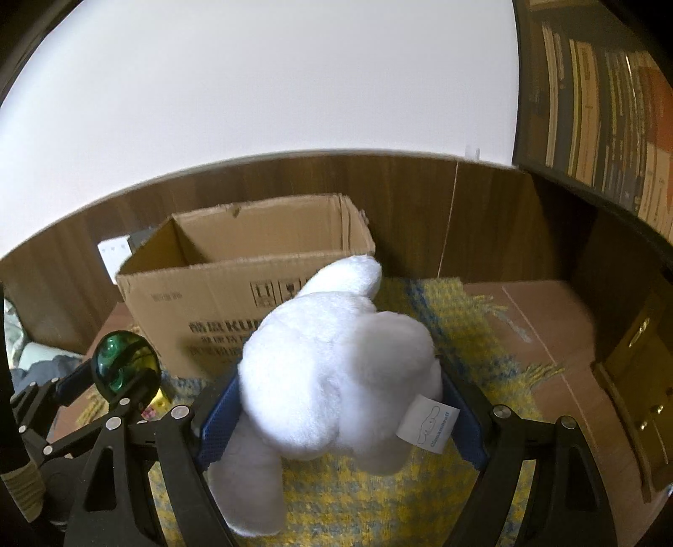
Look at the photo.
| sensor-to-surface at column 553, row 269 distance | 16.5 inches |
| the surface at column 510, row 281 distance from lens | 16.9 inches |
| farthest of the surface at column 460, row 303 and the surface at column 338, row 381 | the surface at column 460, row 303 |
| the surface at column 296, row 441 camera depth | 3.2 inches |
| viewer distance to the surface at column 337, row 148 | 12.4 inches |
| dist the surface at column 179, row 189 to the surface at column 338, row 381 | 13.6 inches |
